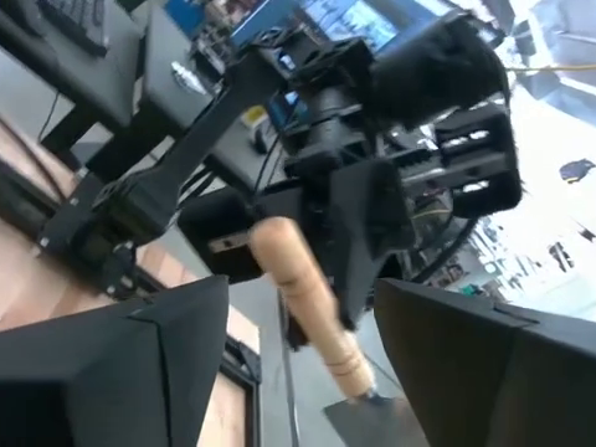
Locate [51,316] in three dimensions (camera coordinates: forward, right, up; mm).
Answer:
(458, -296, -111)

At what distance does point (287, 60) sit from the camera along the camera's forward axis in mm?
551

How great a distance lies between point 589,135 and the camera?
14.986 ft

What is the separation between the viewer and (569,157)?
4710 mm

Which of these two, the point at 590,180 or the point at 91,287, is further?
the point at 590,180

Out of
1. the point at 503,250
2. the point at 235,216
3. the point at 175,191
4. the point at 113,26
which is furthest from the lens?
the point at 503,250

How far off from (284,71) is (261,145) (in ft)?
2.013

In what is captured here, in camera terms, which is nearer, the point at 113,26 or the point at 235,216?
the point at 235,216

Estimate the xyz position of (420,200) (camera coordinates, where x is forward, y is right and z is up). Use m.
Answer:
(0.217, 0.064, 0.012)

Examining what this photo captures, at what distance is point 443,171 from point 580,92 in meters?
5.292

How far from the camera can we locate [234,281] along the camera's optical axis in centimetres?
26.2

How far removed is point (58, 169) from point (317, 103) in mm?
497

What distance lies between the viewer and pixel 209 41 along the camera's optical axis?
118.0cm

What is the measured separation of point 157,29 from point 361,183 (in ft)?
3.440

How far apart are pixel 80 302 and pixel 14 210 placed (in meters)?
0.142

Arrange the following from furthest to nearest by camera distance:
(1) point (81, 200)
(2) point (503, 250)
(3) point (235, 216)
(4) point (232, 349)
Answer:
(2) point (503, 250), (4) point (232, 349), (1) point (81, 200), (3) point (235, 216)

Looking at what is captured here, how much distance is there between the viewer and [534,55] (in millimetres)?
4400

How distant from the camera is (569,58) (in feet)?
14.278

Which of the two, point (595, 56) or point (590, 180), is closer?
point (595, 56)

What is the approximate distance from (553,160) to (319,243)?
547.9 cm

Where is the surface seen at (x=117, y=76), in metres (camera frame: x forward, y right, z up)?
(0.822, -0.383, 0.311)

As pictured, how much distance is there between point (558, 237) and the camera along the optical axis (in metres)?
4.959

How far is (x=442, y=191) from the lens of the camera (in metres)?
0.225
